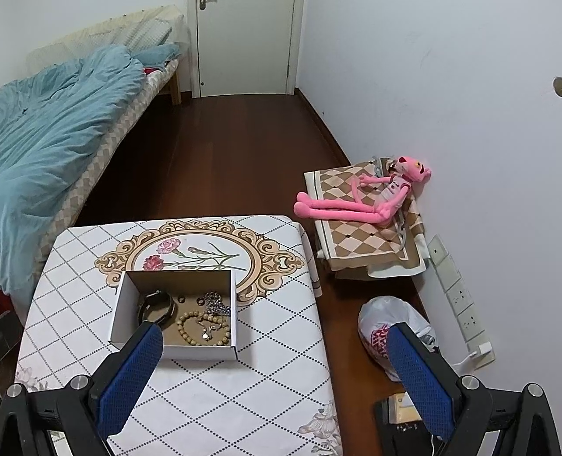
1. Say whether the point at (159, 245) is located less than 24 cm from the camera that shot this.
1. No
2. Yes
1. No
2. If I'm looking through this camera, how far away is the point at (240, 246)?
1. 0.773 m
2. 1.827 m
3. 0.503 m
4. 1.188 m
3. 0.503 m
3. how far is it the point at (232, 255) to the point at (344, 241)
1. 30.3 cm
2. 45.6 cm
2. 45.6 cm
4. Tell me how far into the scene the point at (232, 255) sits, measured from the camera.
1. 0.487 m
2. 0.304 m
1. 0.487 m
